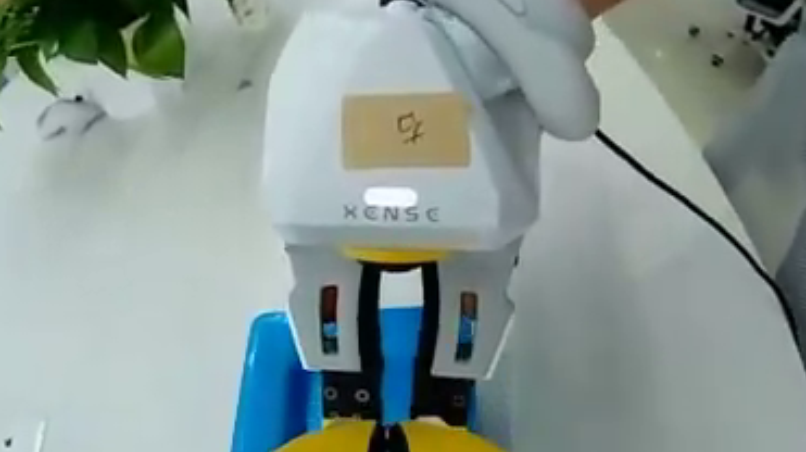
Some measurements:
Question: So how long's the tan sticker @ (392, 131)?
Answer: ~2.5 cm

